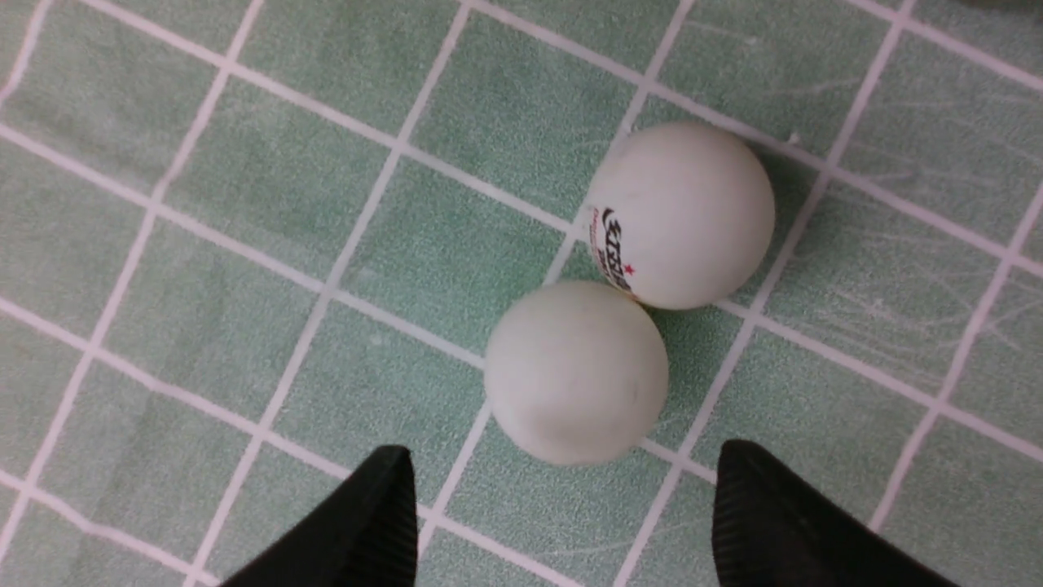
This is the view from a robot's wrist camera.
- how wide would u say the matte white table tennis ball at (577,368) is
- Approximately 40 millimeters
